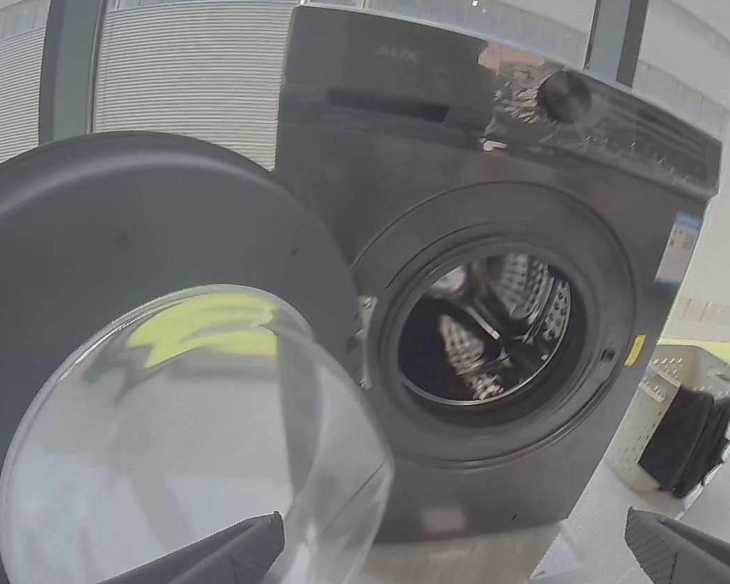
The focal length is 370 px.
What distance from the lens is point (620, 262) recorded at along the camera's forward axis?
42.5 cm

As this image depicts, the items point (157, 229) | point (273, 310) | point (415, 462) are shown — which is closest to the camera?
point (157, 229)

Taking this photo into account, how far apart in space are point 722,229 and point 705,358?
2.339ft

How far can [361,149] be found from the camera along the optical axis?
1.224 feet

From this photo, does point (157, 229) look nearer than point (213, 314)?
Yes

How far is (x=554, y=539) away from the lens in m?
0.621

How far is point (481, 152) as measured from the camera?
37.2 centimetres

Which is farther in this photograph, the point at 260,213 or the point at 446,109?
the point at 446,109

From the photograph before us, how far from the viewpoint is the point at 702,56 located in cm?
80.4

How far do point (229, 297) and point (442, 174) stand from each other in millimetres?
259

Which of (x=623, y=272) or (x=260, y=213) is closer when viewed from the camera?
(x=260, y=213)

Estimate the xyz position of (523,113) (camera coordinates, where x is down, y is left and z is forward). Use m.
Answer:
(-0.197, -0.161, 0.350)

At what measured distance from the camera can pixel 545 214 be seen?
0.404m

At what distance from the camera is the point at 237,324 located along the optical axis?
0.780 ft

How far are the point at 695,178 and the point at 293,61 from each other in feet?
1.719

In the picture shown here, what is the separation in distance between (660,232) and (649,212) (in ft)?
0.131

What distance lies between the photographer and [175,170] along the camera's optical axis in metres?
0.181

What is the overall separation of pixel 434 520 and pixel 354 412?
475mm

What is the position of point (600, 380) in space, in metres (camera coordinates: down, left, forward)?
(0.140, -0.380, 0.501)

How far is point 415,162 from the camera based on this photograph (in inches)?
14.87

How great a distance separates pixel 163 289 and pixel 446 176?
0.299 meters

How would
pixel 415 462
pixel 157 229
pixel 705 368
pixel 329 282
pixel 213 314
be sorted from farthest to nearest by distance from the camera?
pixel 705 368, pixel 415 462, pixel 329 282, pixel 213 314, pixel 157 229

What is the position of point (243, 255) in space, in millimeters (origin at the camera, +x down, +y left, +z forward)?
(-24, 78, 238)
